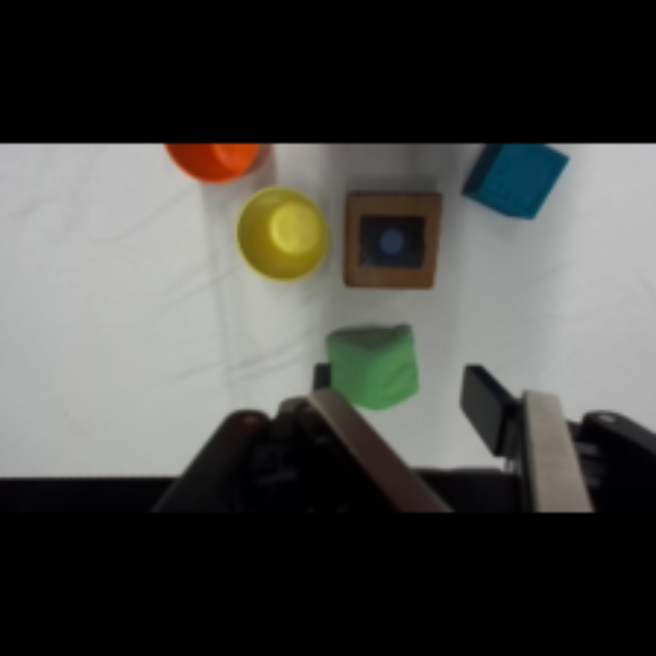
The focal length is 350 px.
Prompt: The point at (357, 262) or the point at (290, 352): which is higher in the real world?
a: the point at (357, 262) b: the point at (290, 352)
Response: a

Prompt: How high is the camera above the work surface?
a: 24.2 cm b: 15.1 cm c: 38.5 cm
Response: c

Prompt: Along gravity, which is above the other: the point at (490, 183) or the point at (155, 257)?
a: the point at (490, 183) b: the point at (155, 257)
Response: a

